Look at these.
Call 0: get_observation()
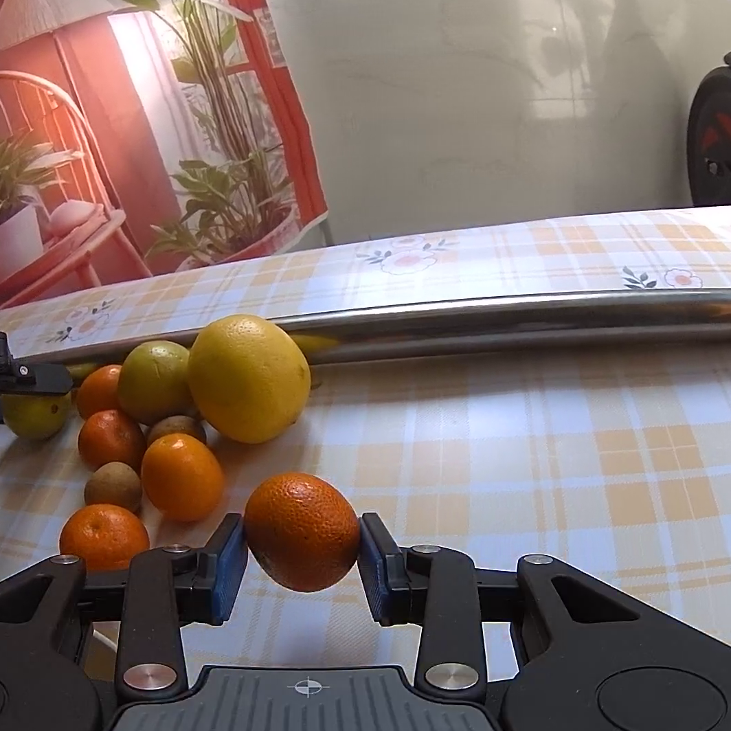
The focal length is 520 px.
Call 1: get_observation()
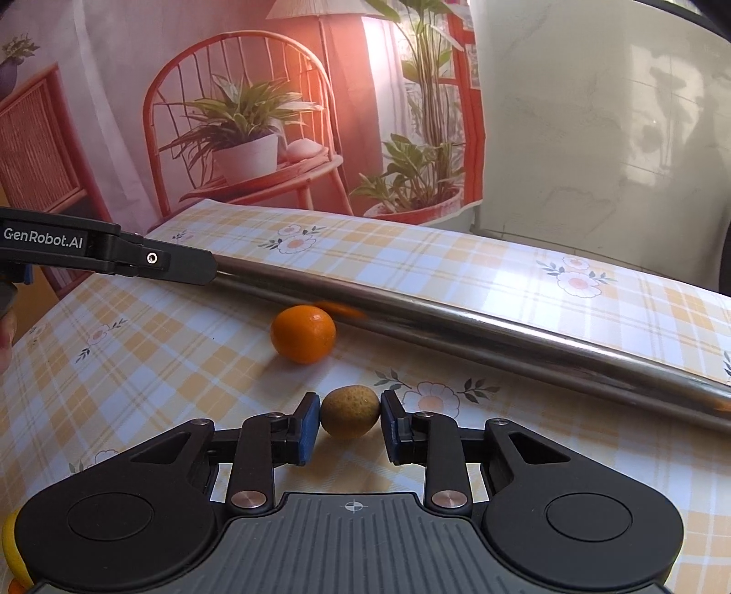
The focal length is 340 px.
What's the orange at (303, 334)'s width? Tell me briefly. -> Measured across, the orange at (303, 334) comes to 0.041m.
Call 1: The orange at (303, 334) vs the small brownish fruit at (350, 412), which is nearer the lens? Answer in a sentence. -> Between the orange at (303, 334) and the small brownish fruit at (350, 412), the one more in the foreground is the small brownish fruit.
